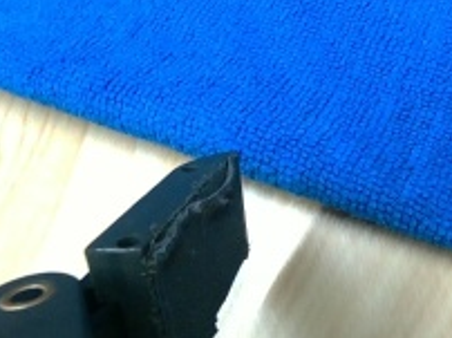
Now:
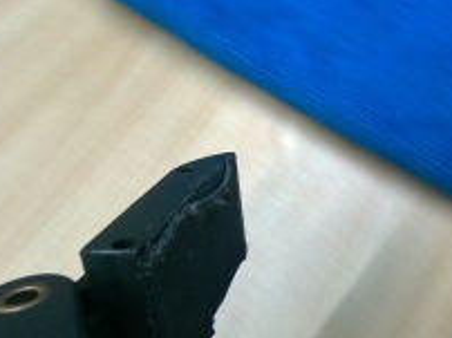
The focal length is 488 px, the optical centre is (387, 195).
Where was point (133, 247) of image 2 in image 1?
on the gripper
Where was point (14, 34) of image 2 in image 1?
out of view
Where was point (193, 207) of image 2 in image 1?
on the gripper
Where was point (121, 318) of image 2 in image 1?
on the gripper
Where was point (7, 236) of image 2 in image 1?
out of view
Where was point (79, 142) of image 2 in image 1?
out of view
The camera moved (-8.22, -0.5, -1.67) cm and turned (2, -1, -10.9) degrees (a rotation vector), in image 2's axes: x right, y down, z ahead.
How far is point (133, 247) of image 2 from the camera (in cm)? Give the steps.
Same point in image 1: it moves with the camera, so can't triangulate
Estimated depth ≈ 6.8 cm
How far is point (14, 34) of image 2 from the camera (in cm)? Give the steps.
Same point in image 1: out of view, so can't triangulate
Estimated depth ≈ 17.9 cm
